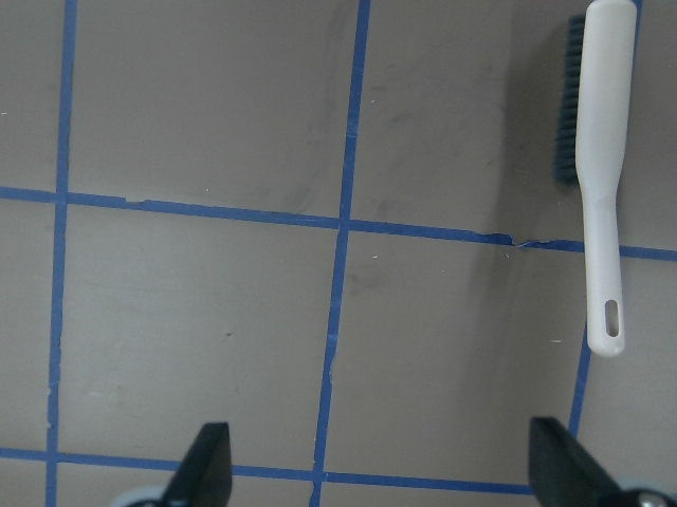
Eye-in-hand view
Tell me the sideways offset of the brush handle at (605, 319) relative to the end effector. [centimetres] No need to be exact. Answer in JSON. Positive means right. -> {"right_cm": 19}
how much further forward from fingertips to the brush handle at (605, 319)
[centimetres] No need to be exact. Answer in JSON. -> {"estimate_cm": 21}
